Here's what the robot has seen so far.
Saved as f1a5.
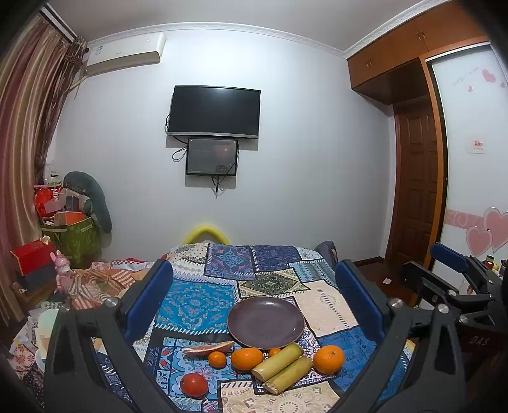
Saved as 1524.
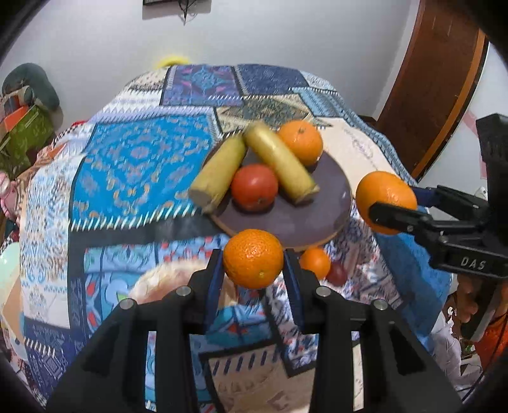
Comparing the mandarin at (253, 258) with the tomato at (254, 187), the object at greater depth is the tomato.
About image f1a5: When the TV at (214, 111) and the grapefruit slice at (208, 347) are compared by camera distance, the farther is the TV.
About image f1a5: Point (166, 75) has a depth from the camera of four feet.
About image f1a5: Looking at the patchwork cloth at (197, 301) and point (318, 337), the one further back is the patchwork cloth at (197, 301).
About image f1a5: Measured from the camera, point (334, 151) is six feet away.
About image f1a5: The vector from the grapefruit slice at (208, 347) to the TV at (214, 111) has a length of five feet.
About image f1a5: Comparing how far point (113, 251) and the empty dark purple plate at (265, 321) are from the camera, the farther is point (113, 251).
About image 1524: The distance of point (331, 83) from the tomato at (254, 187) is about six feet.
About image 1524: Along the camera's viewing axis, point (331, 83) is five feet out.
